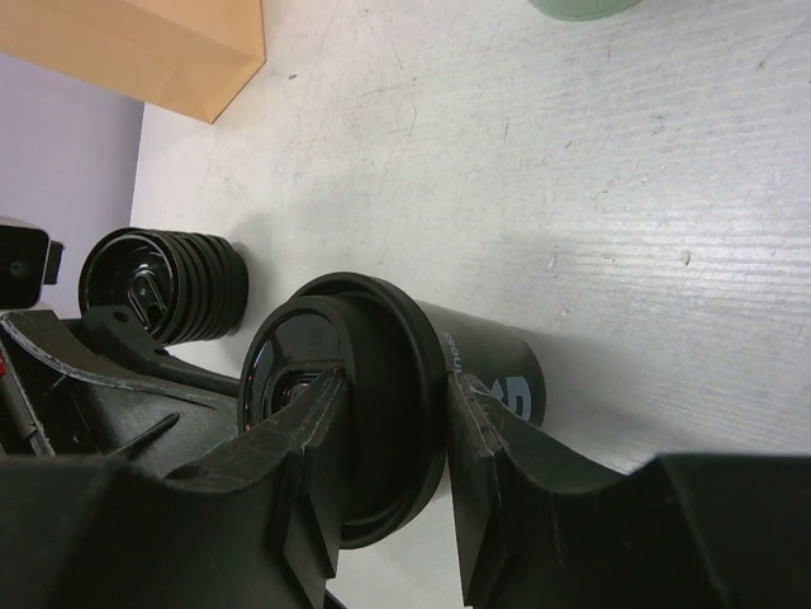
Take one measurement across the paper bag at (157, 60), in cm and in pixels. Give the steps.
Real span ≈ 18.5 cm
Endpoints: (31, 60), (262, 60)
Apparent span = 262 - 31 = 231 px
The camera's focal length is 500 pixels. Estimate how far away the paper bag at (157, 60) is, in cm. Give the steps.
Depth = focal length × real span / apparent span = 500 × 18.5 / 231 = 40.0 cm
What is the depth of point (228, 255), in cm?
40.4
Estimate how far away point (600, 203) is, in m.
0.204
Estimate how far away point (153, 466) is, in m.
0.196
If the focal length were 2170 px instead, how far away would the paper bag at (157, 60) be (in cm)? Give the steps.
Depth = focal length × real span / apparent span = 2170 × 18.5 / 231 = 173.8 cm
